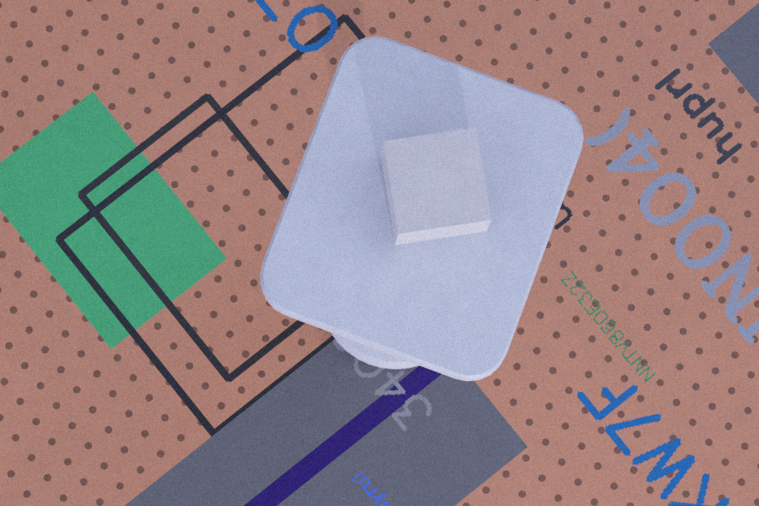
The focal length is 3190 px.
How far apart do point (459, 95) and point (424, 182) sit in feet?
0.132

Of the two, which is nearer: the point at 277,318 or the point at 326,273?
the point at 326,273

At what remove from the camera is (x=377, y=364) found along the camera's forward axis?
1.173m

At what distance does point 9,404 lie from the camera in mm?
1171

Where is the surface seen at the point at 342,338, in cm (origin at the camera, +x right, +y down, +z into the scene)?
(-1.4, 3.2, 117.2)

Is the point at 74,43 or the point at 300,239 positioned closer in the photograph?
the point at 300,239

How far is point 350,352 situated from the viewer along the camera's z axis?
1173 millimetres

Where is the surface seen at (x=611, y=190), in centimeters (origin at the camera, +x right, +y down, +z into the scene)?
(8.7, -2.3, 119.2)

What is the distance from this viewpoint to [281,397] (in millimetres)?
1176

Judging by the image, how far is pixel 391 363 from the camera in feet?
3.844

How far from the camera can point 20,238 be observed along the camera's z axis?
3.875 feet

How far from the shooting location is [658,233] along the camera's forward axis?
1.191 meters

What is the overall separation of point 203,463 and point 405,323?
206 mm

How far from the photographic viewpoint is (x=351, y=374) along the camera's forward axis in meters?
1.178

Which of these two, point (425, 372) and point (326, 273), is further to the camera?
point (425, 372)

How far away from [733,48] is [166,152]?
0.217 meters

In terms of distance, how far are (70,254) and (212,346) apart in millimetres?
63

